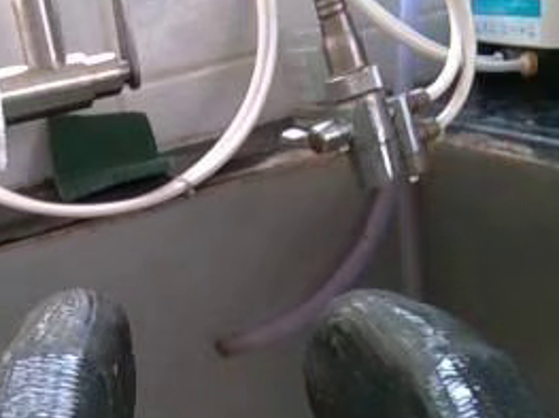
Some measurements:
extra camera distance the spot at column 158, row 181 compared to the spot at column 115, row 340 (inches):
14.6
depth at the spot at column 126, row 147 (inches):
19.0
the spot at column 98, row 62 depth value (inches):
17.7
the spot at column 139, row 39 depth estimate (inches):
19.2
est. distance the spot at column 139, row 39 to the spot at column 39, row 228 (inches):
5.1
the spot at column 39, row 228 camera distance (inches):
17.0
